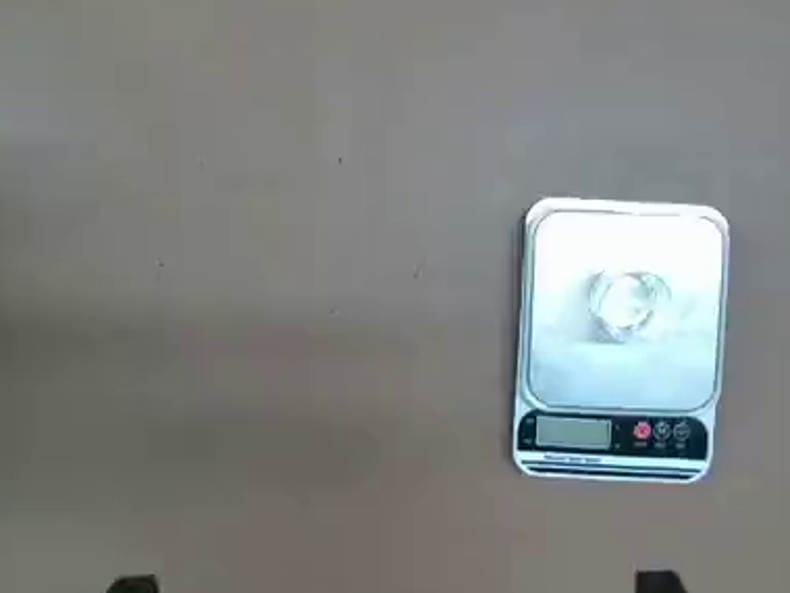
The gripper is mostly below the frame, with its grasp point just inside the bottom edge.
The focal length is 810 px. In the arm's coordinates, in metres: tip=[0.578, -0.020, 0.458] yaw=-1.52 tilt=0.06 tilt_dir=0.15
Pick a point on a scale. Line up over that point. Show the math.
Scale: pixel (622, 388)
Where the gripper would land: (444, 336)
Offset right in the image ≈ 0.126 m
Offset up in the image ≈ -0.034 m
Image right, in the arm's axes = (cos(yaw), sin(yaw)) = (cos(-1.52), sin(-1.52)) = (0.051, -0.999)
Image up, in the arm's axes = (-sin(yaw), cos(yaw)) = (0.999, 0.051)
Move = offset right × image right + offset up × image up = 0.126 × (0.051, -0.999) + (-0.034) × (0.999, 0.051) = (-0.028, -0.128) m
Goal = tip + move = (0.578, -0.020) + (-0.028, -0.128) = (0.550, -0.148) m
Length of the move = √((-0.028)² + (-0.128)²) = 0.131 m
Lined up before the move (within 0.02 m)? 0.131 ≥ 0.02, so no
